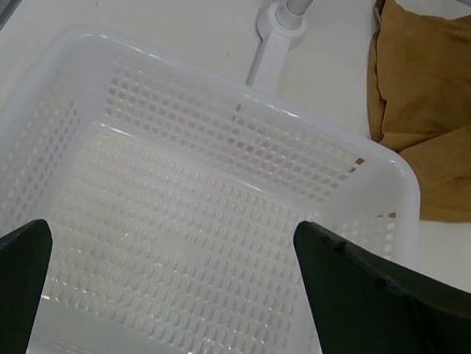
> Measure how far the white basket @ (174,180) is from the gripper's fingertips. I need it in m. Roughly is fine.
0.29 m.
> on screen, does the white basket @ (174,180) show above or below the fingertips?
Above.
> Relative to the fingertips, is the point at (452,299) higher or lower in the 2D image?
Lower.
